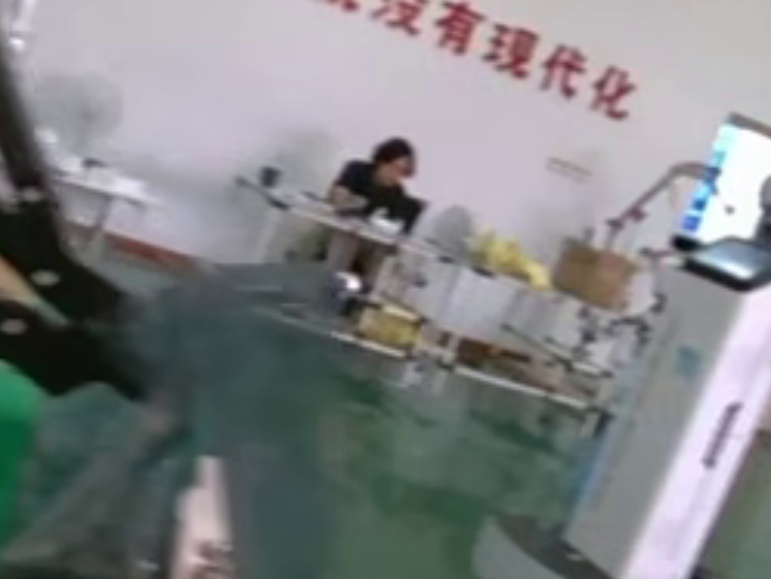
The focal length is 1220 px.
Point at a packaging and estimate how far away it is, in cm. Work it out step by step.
Location: (592, 277)
Endpoints: (555, 264), (629, 286)
Size in the image = sqrt((629 - 555)^2 + (286 - 264)^2) = 77 px
True size ≈ 39.3 cm
Depth = focal length * true size / size in the image = 1220 * 39.3 / 77 = 622.7 cm
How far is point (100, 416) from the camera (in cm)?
32.3
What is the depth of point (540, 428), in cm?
622.1
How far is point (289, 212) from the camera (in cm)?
648.5
